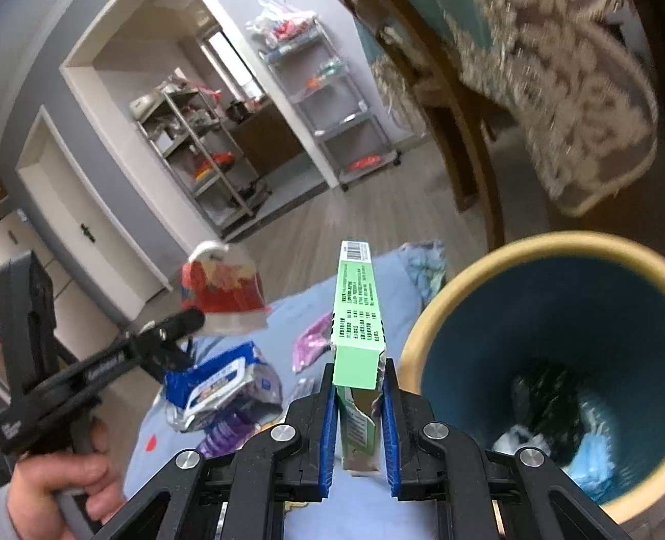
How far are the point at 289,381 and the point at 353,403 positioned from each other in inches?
11.02

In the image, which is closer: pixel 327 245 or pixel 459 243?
pixel 459 243

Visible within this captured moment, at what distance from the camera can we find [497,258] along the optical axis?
270mm

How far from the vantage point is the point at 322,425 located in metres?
0.080

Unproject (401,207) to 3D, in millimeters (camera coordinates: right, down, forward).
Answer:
(247, -229, 1109)

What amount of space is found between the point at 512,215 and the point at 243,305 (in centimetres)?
74.7

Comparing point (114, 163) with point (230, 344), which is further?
point (114, 163)

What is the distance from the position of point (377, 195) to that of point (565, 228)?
1.094 m

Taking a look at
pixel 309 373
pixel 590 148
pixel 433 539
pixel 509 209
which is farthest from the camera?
pixel 509 209

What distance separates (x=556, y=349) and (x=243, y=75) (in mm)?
4446

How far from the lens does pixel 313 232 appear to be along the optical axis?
1.397 meters

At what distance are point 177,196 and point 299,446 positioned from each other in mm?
2483

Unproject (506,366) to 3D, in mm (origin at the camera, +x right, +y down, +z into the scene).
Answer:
(203, 112, 316)

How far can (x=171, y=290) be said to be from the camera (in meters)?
2.286

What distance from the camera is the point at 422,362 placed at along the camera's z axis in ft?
0.793

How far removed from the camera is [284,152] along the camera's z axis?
3.416m

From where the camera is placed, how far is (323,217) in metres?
1.474

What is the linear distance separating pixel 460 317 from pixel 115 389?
2.162 metres

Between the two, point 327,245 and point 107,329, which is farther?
point 107,329

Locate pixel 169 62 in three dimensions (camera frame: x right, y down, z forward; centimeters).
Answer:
(-197.9, -247.8, 274.5)

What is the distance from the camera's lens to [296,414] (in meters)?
0.087

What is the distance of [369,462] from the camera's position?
0.321ft

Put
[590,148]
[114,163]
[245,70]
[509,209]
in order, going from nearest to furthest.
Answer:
[590,148] → [509,209] → [114,163] → [245,70]
